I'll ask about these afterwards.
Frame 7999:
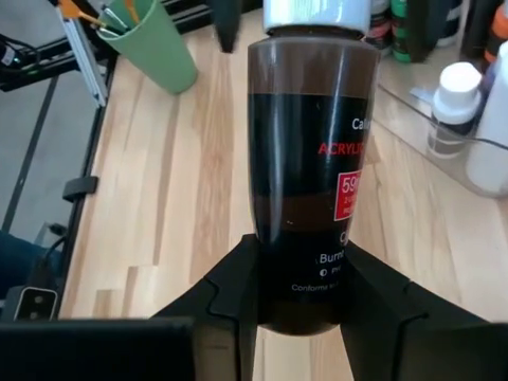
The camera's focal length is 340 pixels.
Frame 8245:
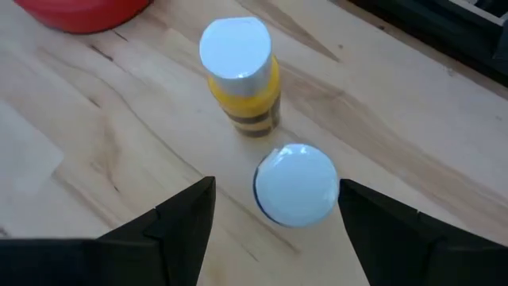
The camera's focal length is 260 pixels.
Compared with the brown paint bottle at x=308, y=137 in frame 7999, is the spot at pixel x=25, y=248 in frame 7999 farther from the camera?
yes
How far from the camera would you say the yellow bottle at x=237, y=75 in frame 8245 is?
Estimated at 9.2cm.
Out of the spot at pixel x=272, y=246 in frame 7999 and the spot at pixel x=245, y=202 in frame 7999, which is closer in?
The spot at pixel x=272, y=246 in frame 7999 is nearer.
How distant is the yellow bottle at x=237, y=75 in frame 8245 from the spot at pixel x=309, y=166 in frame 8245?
About 4.1cm apart.
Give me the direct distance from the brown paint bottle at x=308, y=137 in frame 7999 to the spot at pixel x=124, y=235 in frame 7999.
Looks like 41.5cm.
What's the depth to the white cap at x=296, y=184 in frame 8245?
Depth: 8.4cm.
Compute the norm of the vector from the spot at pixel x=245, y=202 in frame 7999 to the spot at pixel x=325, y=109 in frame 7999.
Straight line: 32.5cm.
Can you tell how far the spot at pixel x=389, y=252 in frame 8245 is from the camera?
Depth: 7.2cm.
